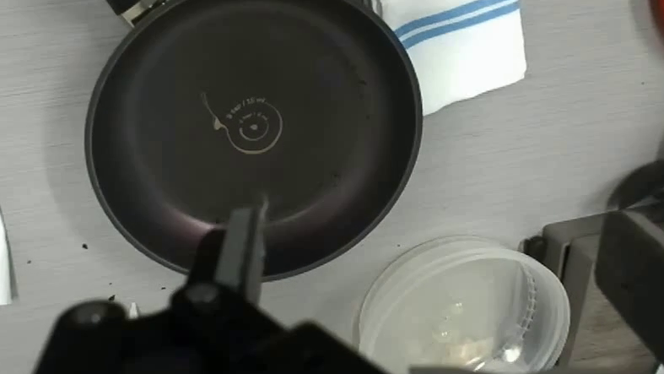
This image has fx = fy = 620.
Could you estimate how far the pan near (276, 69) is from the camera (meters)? 0.577 m
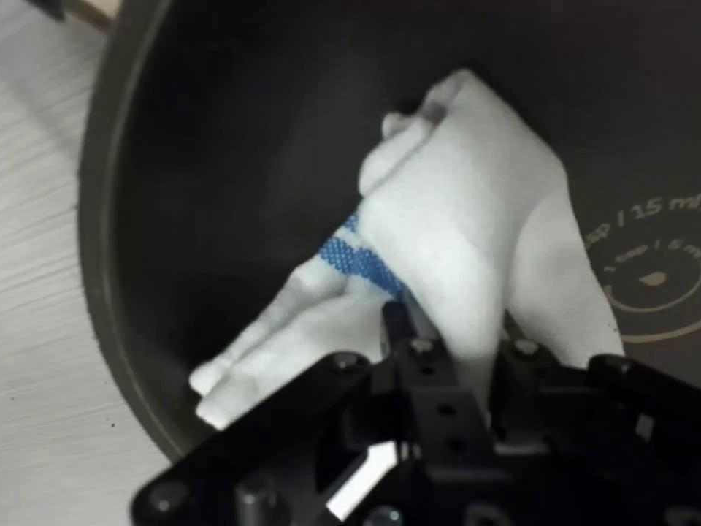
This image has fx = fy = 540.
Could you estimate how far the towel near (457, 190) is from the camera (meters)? 0.143 m
